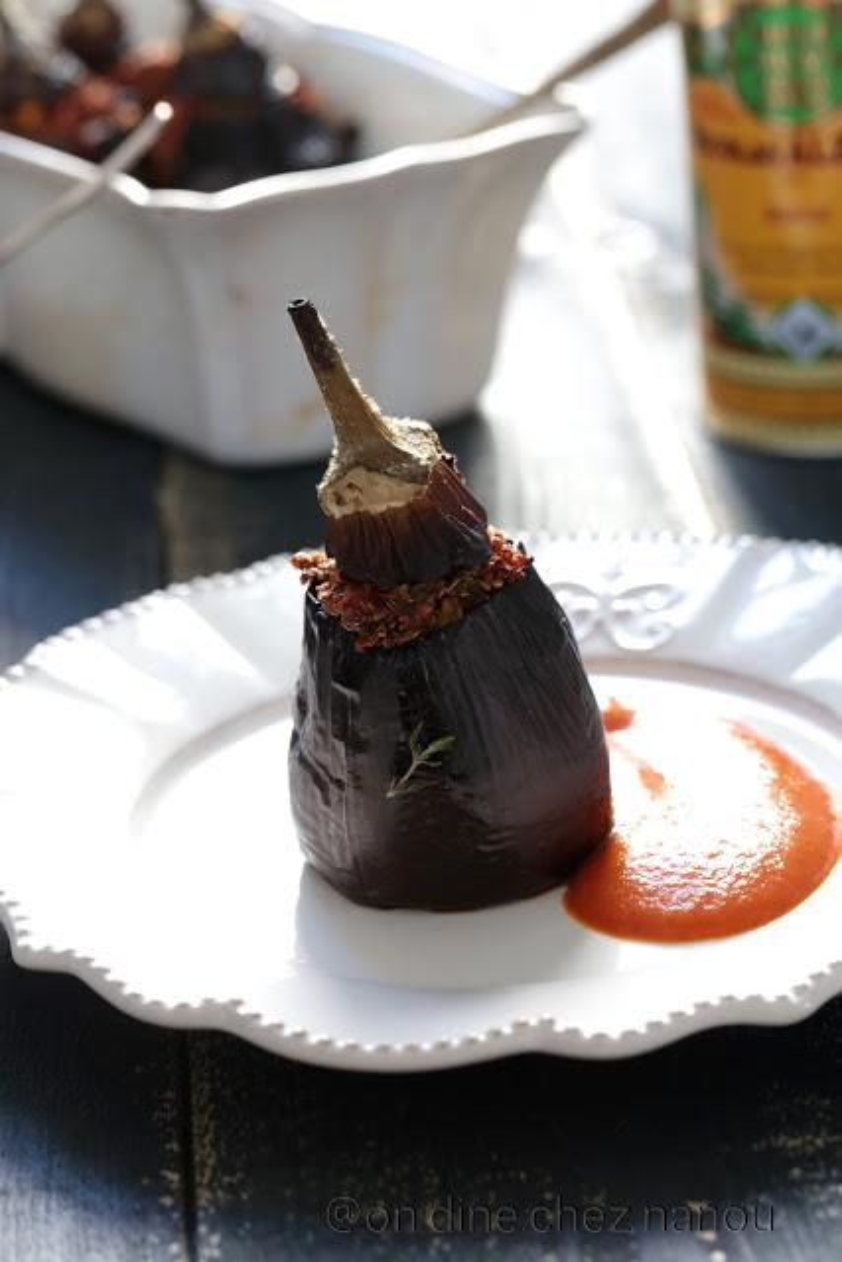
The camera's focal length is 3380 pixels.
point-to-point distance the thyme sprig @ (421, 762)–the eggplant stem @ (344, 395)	3.3 inches
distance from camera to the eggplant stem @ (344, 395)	29.5 inches
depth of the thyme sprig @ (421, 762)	30.1 inches
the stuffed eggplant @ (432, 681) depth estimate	30.1 inches
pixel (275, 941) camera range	30.1 inches
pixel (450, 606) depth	30.4 inches
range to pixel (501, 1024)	27.7 inches
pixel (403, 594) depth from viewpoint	30.3 inches
